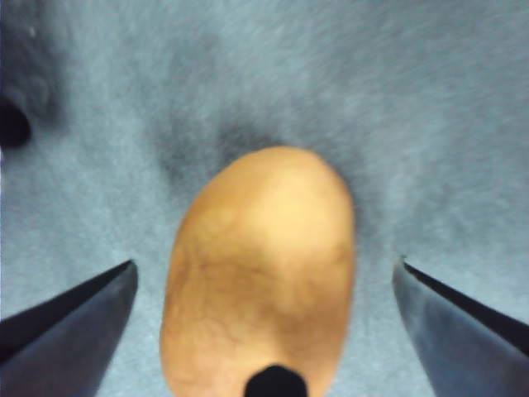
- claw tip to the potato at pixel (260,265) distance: 1.2 inches
